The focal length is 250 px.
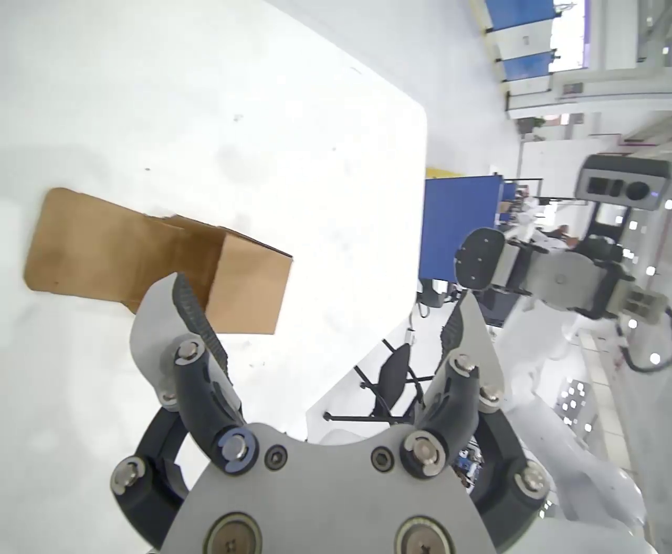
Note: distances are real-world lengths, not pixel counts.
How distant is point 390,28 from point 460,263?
233.3 centimetres

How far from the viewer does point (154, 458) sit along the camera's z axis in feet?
0.23

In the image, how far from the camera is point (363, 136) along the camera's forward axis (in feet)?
1.50

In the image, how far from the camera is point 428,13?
2072 millimetres

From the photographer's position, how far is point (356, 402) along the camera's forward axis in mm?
2215

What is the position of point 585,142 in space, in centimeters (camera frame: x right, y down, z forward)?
(560.8, -308.0, 494.9)

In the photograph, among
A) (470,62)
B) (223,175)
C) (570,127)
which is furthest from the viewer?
(570,127)

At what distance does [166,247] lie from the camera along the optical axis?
0.751 ft

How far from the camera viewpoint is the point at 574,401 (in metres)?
4.76

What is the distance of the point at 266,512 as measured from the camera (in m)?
0.05

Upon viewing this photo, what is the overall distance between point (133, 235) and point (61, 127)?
8.7 centimetres

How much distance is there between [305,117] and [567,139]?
7829mm

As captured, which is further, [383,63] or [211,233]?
[383,63]

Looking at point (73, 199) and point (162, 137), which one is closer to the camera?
point (73, 199)

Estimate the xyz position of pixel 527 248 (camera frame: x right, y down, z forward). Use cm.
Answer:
(18.4, -3.3, 22.3)

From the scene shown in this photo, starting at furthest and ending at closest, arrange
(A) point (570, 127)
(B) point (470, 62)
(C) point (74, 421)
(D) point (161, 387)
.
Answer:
1. (A) point (570, 127)
2. (B) point (470, 62)
3. (C) point (74, 421)
4. (D) point (161, 387)

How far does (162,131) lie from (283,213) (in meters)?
0.16

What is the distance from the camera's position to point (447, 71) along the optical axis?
2593 mm

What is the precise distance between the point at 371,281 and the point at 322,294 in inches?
7.06

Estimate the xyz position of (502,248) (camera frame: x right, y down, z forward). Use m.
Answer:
(0.160, -0.032, 0.224)

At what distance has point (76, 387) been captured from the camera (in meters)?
0.19

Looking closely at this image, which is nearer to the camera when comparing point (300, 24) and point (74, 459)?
point (74, 459)

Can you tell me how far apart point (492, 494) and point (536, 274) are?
0.23m
